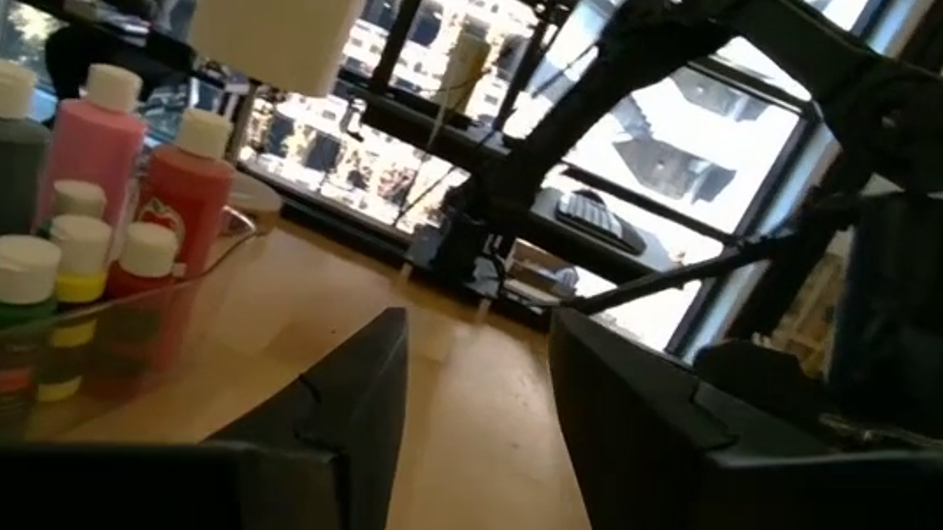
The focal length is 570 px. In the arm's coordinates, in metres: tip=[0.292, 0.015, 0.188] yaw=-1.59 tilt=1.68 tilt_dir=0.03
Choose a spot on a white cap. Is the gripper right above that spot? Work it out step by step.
White cap: at (23, 257)
Spot straight below the gripper: below the image
Gap right in the image ≈ -0.163 m
Gap up in the image ≈ 0.137 m
Image right, in the arm's axes = (cos(yaw), sin(yaw)) = (cos(-1.59), sin(-1.59)) = (-0.019, -1.000)
Image up, in the arm's axes = (-sin(yaw), cos(yaw)) = (1.000, -0.019)
Move = gap right * image right + gap up * image up = -0.163 * (-0.019, -1.000) + 0.137 * (1.000, -0.019) = (0.140, 0.160) m
Goal = tip + move = (0.292, 0.015) + (0.140, 0.160) = (0.432, 0.175) m
Length of the move = sqrt(0.140^2 + 0.160^2) = 0.213 m
Lined up (within 0.02 m)? 0.213 >= 0.02, so no
